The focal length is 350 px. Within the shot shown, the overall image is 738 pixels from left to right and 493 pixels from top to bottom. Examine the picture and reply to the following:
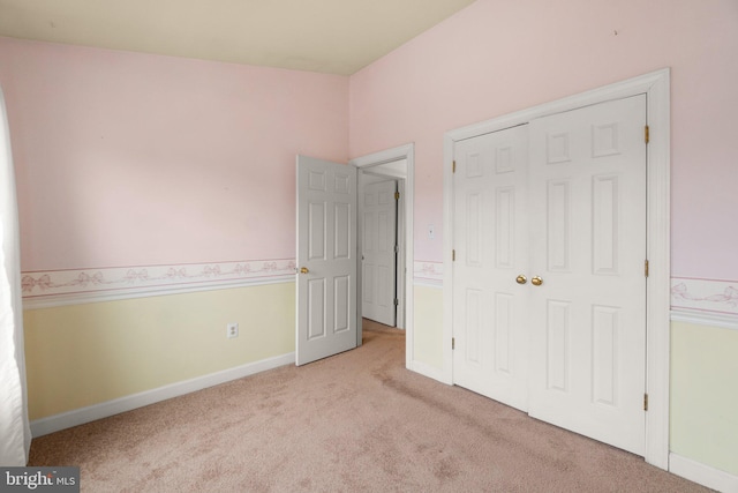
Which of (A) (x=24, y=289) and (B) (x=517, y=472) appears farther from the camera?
(A) (x=24, y=289)

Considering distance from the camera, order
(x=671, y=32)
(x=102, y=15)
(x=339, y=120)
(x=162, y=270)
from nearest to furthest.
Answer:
(x=671, y=32)
(x=102, y=15)
(x=162, y=270)
(x=339, y=120)

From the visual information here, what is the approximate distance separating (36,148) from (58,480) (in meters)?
1.90

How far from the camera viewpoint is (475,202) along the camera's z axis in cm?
262

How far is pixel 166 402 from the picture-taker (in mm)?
2592

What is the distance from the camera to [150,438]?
6.94 ft

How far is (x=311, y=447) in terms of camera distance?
2.00 metres

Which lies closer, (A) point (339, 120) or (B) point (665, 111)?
(B) point (665, 111)

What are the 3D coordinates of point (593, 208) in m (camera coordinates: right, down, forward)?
(1.32, -0.22, 2.04)

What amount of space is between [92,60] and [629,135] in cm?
339

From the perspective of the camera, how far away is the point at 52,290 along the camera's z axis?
222 centimetres

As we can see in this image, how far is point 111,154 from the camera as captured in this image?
7.89 feet

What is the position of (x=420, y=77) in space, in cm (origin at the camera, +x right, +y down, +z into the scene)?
(44, -143, 296)

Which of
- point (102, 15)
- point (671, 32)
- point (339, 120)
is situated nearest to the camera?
point (671, 32)

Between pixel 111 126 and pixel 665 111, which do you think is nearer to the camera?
pixel 665 111

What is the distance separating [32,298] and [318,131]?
8.33 ft

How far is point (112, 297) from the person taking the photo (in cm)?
241

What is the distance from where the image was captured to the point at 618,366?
1.97 meters

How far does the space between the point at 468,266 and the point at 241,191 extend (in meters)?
1.99

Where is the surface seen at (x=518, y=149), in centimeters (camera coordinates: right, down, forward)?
(103, -67, 238)

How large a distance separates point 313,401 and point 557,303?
1.82 meters

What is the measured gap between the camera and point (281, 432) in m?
2.15

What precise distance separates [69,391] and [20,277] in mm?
846
